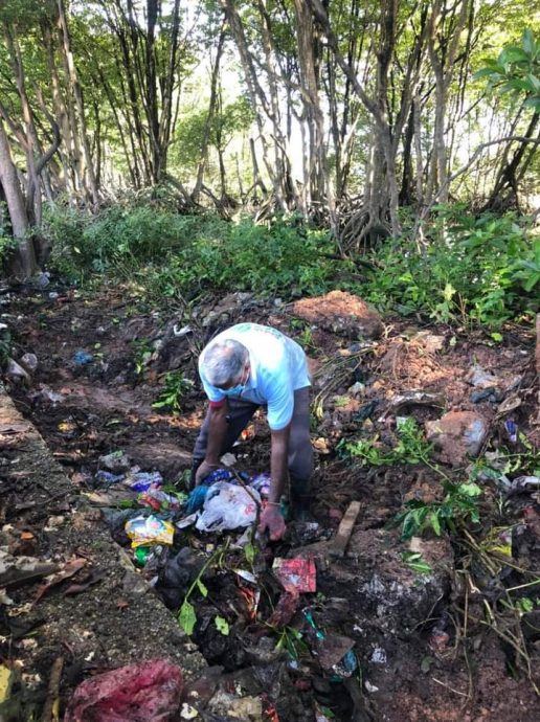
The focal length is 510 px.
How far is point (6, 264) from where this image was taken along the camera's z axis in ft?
24.4

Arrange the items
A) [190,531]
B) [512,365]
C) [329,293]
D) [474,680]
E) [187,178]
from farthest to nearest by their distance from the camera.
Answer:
[187,178], [329,293], [512,365], [190,531], [474,680]

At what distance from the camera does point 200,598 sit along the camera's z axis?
2273mm

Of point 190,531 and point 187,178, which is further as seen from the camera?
point 187,178

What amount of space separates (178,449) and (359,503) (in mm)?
1456

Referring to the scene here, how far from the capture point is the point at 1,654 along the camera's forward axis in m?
1.56

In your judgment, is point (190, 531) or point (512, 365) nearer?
point (190, 531)

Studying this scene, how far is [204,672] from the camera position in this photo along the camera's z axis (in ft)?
5.57

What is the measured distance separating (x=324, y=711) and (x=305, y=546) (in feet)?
2.48

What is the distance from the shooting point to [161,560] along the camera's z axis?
2.41 metres

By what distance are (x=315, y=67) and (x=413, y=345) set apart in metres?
4.91

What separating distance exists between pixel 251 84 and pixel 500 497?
21.2 feet

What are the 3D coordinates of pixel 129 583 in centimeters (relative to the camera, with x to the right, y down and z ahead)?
(-55, 87, 200)

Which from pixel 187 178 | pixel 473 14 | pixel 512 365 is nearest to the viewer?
pixel 512 365

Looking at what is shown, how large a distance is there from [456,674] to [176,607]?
1.24 meters

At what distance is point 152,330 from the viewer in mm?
5785

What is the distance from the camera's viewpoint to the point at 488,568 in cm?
244

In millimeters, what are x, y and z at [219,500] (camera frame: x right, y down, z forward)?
(-283, 780, 2842)

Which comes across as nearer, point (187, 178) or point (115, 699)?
point (115, 699)

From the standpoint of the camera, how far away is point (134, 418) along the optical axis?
14.0 feet

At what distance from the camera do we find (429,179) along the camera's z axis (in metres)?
6.02

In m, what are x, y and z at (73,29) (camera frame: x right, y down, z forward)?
(-4.20, -7.08, 10.88)

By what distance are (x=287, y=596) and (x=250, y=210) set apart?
336 inches
